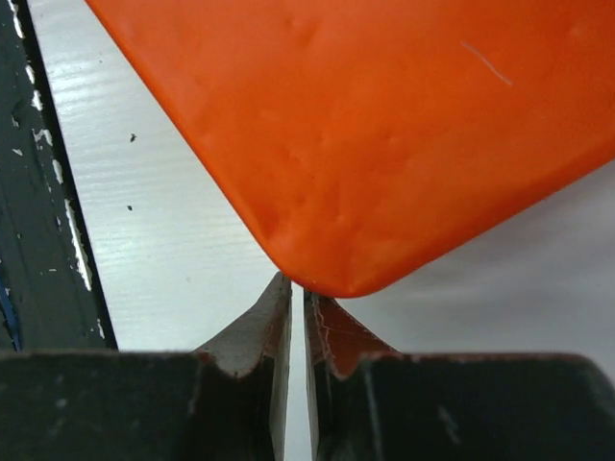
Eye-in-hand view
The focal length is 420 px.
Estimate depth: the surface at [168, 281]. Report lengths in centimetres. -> The distance between the lens and the surface at [168, 281] is 19.8 cm.
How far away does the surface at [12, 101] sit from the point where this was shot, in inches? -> The camera sees the surface at [12, 101] at a depth of 7.8 in.
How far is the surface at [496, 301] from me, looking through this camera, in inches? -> From the lens, the surface at [496, 301] is about 6.3 in away.
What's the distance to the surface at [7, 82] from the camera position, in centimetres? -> The depth of the surface at [7, 82] is 19.7 cm.
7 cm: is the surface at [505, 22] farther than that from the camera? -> Yes
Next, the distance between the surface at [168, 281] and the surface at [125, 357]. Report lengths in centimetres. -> Going straight from the surface at [168, 281] to the surface at [125, 357] covers 17.2 cm.
